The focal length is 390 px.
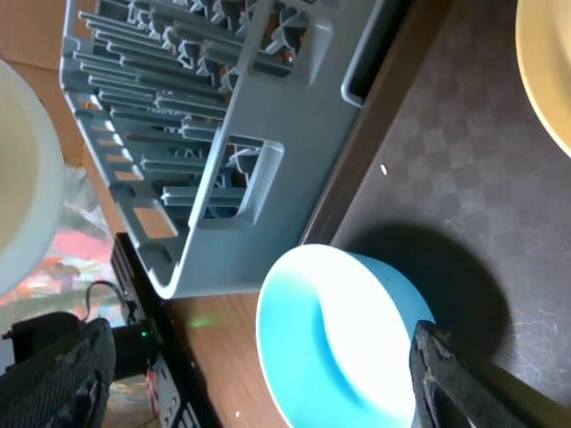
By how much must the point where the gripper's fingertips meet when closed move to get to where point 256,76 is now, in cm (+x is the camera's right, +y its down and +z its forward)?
(-0.8, -10.4, 10.0)

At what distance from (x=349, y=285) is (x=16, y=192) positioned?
0.200 m

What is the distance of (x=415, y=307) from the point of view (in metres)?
0.206

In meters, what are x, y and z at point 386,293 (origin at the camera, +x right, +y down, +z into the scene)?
(0.049, 0.039, 0.192)

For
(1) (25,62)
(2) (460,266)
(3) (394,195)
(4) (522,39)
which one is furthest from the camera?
(1) (25,62)

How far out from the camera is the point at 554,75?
17.0 cm

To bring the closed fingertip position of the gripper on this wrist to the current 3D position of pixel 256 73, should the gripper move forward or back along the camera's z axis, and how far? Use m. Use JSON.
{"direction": "forward", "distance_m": 0.099}

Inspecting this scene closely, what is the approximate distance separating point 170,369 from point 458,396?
1.328 ft

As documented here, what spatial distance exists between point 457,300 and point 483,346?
0.97 inches

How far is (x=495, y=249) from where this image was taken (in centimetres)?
19.5

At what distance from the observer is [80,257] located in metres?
0.906

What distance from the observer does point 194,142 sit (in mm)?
386

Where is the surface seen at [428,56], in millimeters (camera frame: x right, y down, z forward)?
(79, -87, 218)

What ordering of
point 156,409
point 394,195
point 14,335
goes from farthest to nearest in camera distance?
point 156,409 > point 14,335 > point 394,195

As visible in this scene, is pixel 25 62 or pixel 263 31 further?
pixel 25 62

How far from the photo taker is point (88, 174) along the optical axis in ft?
2.682

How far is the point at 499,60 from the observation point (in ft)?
0.632

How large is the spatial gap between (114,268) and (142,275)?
0.097m

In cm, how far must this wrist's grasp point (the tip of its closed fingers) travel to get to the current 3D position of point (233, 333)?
29.3

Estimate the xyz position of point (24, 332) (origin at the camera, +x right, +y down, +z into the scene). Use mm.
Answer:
(-285, 129, 399)

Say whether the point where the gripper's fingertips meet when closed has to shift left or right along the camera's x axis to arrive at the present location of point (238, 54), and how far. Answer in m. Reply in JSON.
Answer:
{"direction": "left", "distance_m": 0.022}

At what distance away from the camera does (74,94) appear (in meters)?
0.511

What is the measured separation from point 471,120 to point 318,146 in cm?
8.4

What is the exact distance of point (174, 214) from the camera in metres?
0.351

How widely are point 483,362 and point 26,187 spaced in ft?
0.655

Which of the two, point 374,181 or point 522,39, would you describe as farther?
point 374,181

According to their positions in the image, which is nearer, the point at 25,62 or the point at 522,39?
the point at 522,39
